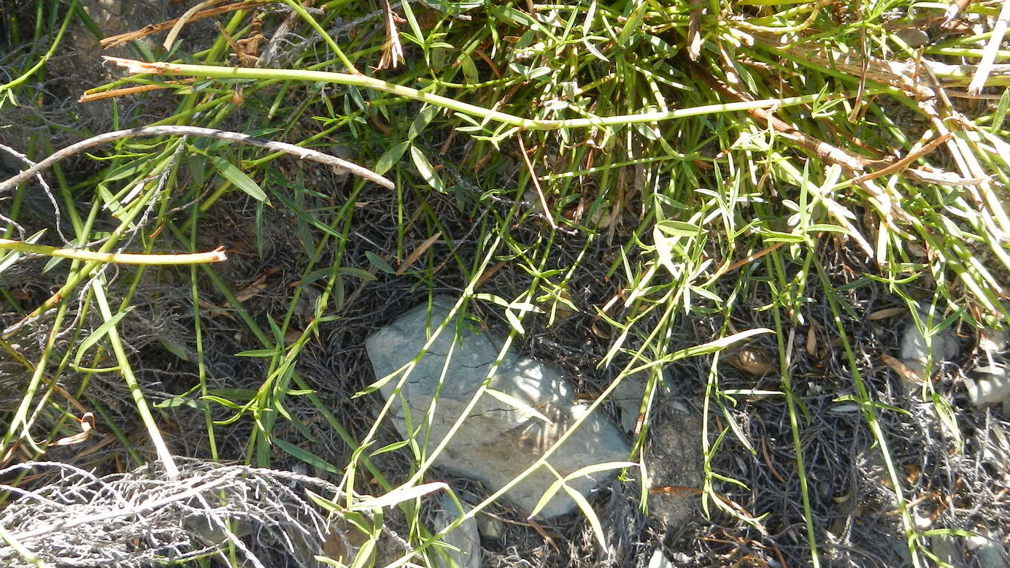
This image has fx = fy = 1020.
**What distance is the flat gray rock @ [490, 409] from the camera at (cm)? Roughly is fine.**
about 60 centimetres

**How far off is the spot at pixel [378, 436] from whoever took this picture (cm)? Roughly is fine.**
about 62 centimetres

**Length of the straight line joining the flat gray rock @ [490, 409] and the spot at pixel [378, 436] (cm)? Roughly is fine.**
about 7 centimetres

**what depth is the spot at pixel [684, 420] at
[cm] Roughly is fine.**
about 62 centimetres

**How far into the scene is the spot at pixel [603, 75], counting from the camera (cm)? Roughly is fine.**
about 57 centimetres

